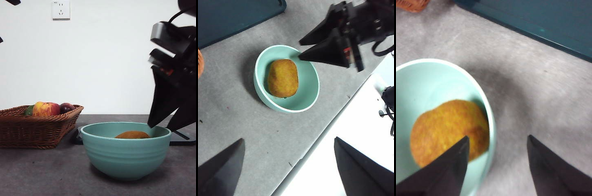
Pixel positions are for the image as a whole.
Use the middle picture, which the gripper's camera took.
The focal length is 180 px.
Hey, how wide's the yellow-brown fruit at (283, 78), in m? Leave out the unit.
0.054
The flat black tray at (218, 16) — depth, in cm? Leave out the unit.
33.8
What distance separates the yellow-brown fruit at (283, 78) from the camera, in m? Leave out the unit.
0.316
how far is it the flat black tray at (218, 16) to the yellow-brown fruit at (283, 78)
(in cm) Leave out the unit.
16.5
